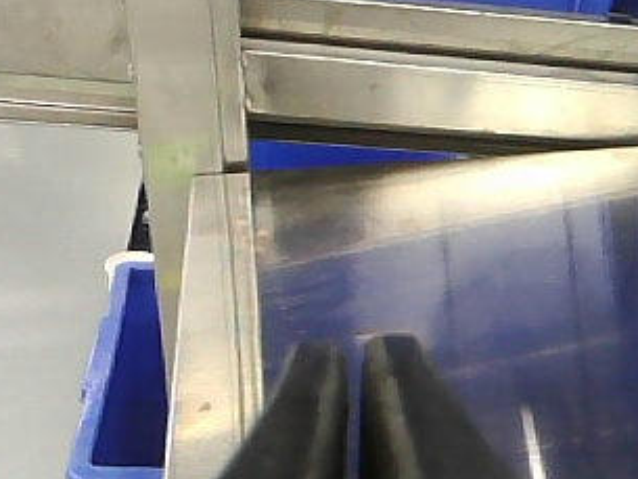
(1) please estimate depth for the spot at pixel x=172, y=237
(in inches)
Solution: 25.6
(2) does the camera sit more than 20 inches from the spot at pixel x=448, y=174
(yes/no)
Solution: Yes
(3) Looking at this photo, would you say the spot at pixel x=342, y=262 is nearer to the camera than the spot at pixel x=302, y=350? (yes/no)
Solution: No
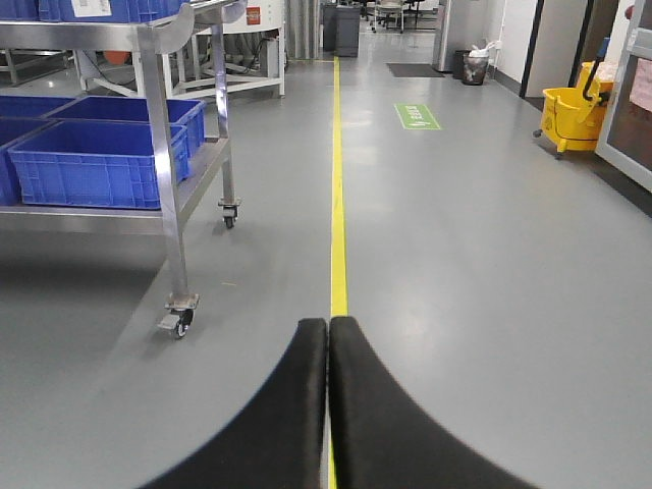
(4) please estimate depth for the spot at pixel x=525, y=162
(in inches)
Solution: 122.6
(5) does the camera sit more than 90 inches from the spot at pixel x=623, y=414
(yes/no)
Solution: No
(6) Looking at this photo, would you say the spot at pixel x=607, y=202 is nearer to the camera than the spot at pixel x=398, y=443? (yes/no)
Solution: No
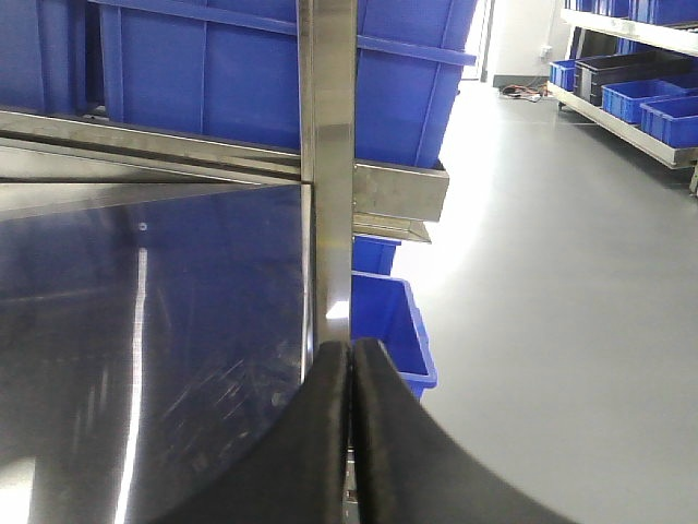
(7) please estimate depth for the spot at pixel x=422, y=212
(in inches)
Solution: 29.5
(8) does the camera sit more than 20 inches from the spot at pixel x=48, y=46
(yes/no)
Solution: Yes
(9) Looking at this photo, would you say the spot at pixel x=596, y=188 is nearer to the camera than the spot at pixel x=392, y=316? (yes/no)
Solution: No
